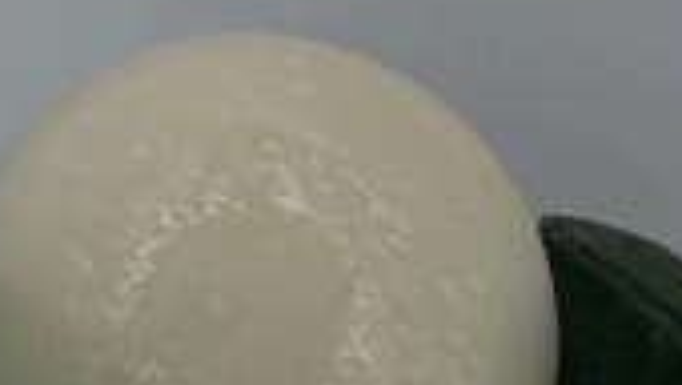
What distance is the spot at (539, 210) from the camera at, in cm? 15.8 centimeters
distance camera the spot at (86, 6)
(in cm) 16.3 centimeters
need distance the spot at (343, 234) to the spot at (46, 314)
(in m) 0.026 meters
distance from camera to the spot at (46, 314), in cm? 7.0 centimeters
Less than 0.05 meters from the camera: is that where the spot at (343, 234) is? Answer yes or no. no
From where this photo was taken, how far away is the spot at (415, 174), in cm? 7.7 centimeters
